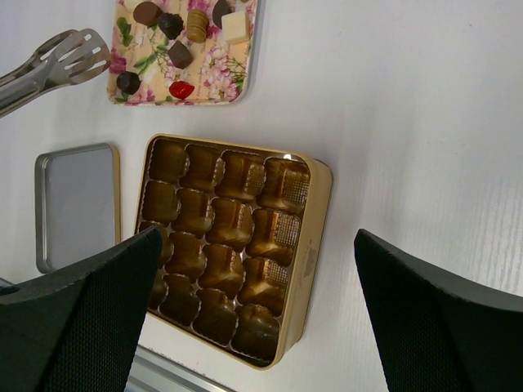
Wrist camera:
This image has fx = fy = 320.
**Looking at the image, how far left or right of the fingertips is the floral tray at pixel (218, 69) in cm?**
Left 4.7 cm

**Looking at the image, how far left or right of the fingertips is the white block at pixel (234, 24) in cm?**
Left 2.6 cm

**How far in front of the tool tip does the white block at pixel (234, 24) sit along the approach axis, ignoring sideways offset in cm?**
25.6 cm

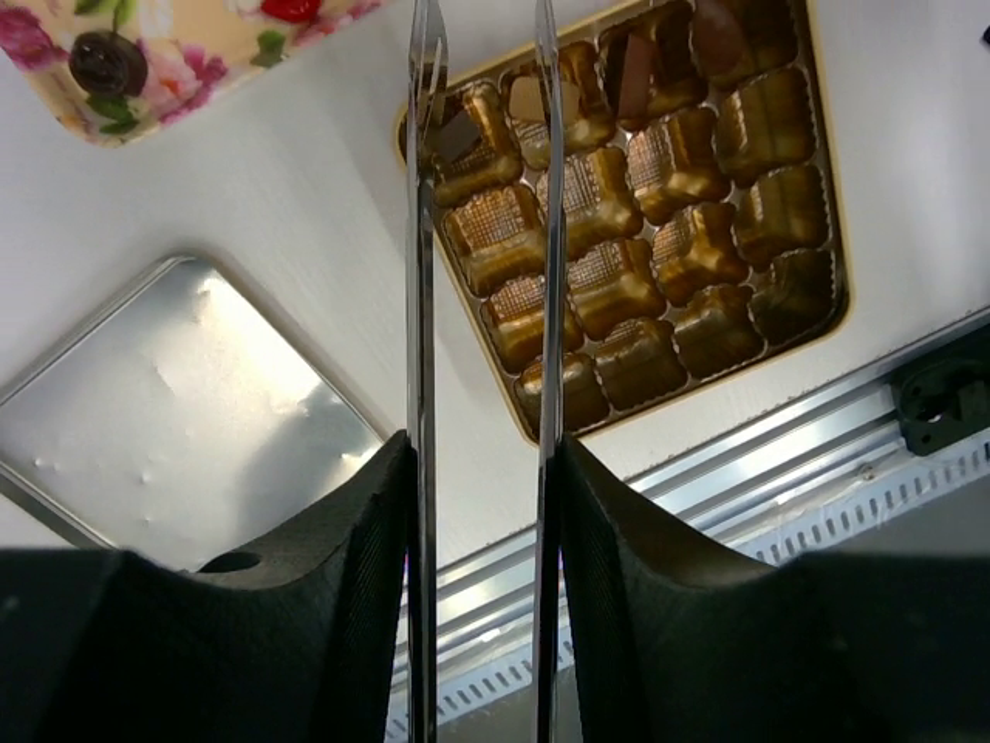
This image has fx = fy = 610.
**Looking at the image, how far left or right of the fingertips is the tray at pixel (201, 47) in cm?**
Left 12.8 cm

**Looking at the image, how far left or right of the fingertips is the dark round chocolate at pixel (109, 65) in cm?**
Left 16.1 cm

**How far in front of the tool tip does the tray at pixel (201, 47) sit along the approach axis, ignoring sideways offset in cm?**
20.6 cm

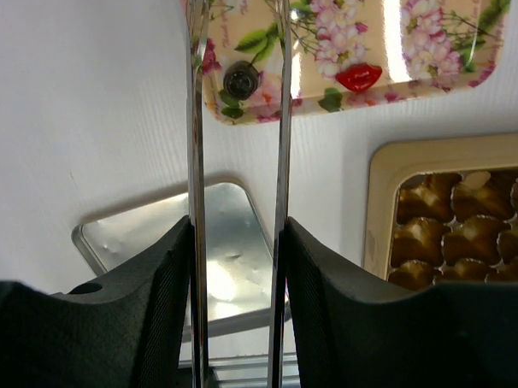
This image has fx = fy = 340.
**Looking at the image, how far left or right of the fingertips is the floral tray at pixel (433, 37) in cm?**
Right 14.0 cm

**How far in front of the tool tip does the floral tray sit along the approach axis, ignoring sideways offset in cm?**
15.2 cm

